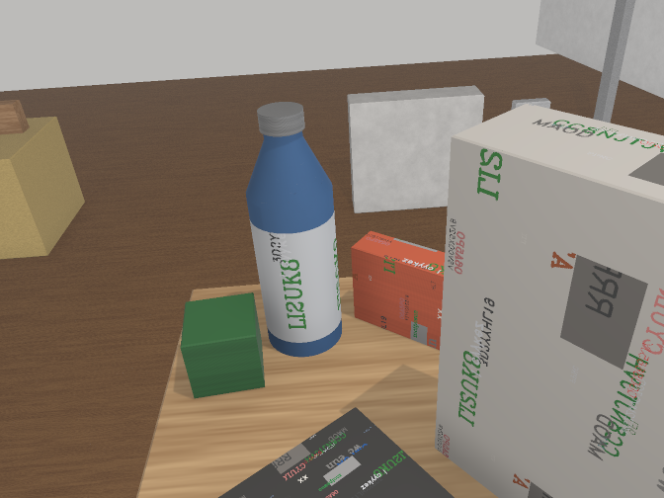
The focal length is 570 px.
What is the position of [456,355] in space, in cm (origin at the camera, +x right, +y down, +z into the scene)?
(6.8, 5.8, 30.9)

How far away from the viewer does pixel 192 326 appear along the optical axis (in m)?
0.404

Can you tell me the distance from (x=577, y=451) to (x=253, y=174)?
25.4 centimetres

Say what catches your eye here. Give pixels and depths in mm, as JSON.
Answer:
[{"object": "bottle", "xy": [293, 236], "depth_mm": 385}, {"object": "box", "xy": [398, 287], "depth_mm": 433}, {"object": "cube", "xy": [222, 345], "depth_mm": 392}]

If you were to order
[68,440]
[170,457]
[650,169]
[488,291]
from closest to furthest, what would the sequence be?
[650,169] → [488,291] → [170,457] → [68,440]

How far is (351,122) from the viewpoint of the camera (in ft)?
7.556

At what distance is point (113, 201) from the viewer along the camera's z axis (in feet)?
9.144

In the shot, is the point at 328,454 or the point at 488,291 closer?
the point at 488,291

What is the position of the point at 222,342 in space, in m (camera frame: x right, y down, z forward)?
(-0.075, 0.064, 0.391)

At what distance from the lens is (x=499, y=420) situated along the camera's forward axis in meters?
0.303

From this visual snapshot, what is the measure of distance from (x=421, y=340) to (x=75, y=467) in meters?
1.365

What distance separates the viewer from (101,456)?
59.44 inches

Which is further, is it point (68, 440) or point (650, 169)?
point (68, 440)

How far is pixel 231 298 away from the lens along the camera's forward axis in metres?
0.429

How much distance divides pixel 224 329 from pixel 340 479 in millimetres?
131

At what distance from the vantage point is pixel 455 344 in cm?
30.6

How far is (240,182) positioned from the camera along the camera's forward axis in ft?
9.451

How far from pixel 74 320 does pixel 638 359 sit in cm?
206.9
